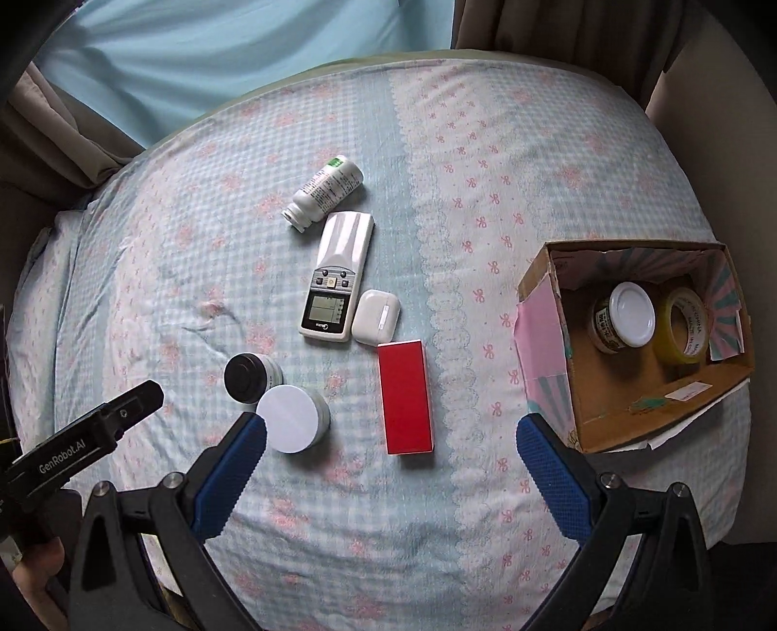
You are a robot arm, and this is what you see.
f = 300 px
[request] From the middle of the image, which direction, left or right, should a sideways sweep go so that it meets the open cardboard box located at 539,287 on its way to the border?
[reply] right
[request] Facing the lens head-on, would the open cardboard box located at 539,287 be off to your left or right?
[reply] left
[request] Could the gripper sweep through the whole right half of the photo and hit the black-lidded jar located at 247,377?
[reply] no
